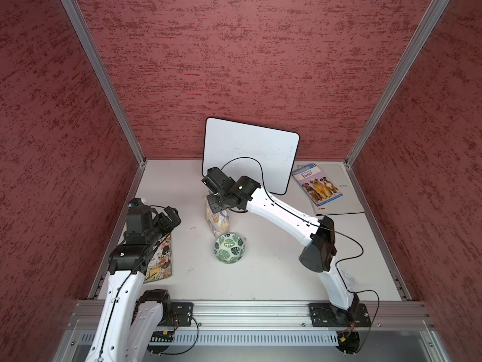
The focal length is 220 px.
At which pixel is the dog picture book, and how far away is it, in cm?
(322, 191), 107.6 cm
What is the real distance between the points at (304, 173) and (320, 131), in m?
0.229
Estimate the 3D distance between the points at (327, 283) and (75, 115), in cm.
97.2
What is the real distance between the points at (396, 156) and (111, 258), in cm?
109.3
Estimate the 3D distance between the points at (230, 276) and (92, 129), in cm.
78.2
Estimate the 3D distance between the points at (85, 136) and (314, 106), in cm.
96.4
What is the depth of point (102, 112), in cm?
92.1
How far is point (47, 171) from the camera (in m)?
0.649
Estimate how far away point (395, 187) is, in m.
0.923
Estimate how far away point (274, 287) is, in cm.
81.4
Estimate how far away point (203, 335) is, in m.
0.717
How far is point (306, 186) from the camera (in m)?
1.095
